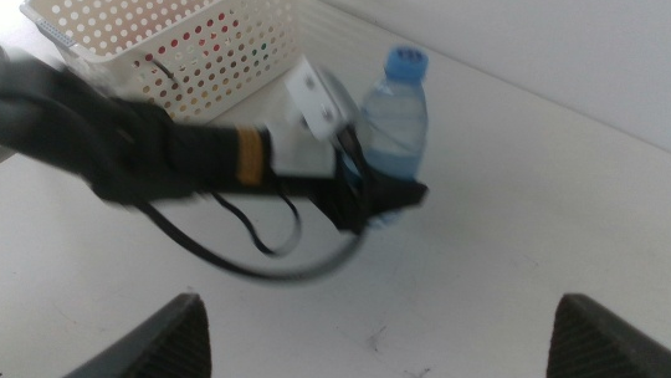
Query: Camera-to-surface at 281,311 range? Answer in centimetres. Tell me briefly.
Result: Somewhere near 50.8 cm.
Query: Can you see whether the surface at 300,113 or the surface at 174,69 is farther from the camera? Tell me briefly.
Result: The surface at 174,69.
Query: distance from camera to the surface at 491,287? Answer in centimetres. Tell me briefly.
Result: Somewhere near 50.5 cm.
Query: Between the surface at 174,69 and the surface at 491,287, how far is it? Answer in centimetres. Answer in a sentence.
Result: The distance is about 38.3 cm.
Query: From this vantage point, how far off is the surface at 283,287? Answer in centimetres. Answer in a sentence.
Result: I'd estimate 52.3 cm.
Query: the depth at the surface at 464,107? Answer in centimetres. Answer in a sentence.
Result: Its depth is about 65.2 cm.
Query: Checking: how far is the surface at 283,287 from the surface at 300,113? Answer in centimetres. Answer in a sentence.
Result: It's about 18.3 cm.
